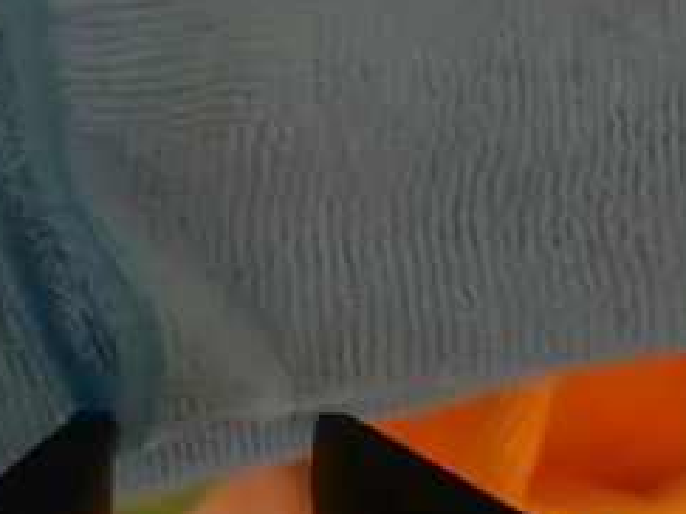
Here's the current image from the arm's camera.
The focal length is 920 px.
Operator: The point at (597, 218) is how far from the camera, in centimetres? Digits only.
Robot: 12
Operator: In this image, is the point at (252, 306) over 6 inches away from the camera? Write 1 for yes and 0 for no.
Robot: 0
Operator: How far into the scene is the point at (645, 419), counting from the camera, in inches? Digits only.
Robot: 8
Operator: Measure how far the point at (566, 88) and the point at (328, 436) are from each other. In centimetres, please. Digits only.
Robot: 5
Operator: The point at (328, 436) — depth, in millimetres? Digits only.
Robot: 100
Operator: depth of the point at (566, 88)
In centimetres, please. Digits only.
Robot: 11
